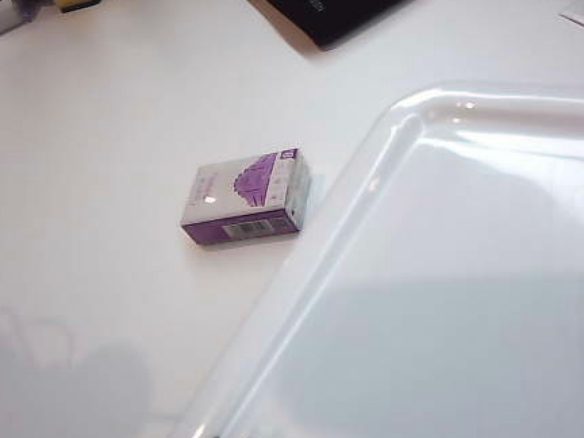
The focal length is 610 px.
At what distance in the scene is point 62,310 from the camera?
0.423 metres

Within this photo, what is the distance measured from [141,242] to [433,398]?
0.807 ft

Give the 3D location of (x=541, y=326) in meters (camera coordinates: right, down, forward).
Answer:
(0.113, 0.049, 0.280)

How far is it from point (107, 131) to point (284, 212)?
0.275 meters

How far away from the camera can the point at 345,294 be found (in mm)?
335

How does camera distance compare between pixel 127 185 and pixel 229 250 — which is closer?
pixel 229 250

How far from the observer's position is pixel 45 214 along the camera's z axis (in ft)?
1.694

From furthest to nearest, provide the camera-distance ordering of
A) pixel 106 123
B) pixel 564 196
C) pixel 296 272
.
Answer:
pixel 106 123
pixel 296 272
pixel 564 196

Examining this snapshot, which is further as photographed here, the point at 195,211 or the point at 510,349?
the point at 195,211

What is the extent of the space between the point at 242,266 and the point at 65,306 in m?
0.135

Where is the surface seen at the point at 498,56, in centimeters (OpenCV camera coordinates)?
(14.2, -11.2, 42.7)

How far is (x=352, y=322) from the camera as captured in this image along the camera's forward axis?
1.054 ft

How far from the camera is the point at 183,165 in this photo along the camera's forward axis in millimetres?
487

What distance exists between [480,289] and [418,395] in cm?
6.3

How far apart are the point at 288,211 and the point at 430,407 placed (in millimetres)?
147

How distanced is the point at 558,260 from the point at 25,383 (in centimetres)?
32.3

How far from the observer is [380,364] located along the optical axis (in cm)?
29.8

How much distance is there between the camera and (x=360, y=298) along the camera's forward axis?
329mm

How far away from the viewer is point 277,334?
33.5cm

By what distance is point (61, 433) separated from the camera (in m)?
0.349

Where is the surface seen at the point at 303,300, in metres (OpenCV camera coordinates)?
(0.006, 0.046, 0.344)

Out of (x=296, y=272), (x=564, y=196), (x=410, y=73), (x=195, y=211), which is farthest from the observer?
(x=410, y=73)

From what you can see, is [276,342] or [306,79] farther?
[306,79]
